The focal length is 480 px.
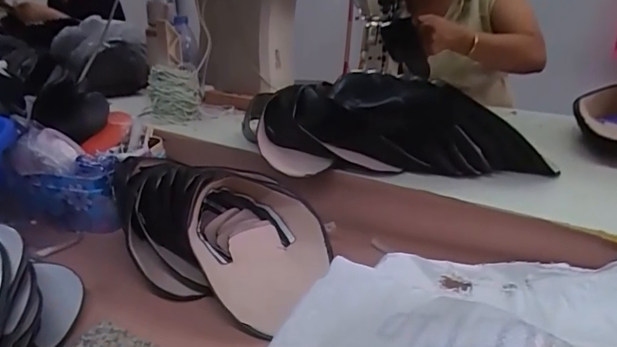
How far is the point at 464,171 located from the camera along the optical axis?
71.0cm

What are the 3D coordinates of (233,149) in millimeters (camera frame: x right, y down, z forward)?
(-135, -44, 869)

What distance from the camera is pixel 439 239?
66.0 cm

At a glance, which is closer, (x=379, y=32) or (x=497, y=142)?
(x=497, y=142)

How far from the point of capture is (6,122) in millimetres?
702

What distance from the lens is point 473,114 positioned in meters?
0.669

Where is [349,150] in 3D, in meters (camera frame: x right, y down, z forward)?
(0.066, -0.036, 0.771)

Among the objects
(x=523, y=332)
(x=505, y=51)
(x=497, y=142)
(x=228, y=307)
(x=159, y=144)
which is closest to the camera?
(x=523, y=332)

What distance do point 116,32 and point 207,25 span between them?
0.949ft

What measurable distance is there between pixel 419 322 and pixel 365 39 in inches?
32.87

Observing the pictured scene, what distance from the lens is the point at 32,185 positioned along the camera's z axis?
79.8 cm

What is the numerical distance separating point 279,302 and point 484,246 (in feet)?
0.916

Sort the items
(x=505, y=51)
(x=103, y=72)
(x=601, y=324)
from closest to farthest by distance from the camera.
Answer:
1. (x=601, y=324)
2. (x=505, y=51)
3. (x=103, y=72)

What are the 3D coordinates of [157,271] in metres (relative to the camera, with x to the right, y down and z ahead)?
(-0.201, 0.130, 0.637)

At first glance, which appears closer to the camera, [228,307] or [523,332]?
[523,332]

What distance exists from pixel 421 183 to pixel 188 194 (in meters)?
0.355

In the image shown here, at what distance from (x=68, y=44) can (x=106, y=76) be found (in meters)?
0.273

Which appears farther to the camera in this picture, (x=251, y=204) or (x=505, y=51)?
(x=505, y=51)

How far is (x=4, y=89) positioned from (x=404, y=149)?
2.458 feet

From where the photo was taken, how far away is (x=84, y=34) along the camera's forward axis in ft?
4.785

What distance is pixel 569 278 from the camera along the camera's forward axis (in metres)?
0.537

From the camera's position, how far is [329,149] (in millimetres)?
766

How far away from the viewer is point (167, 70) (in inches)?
39.38
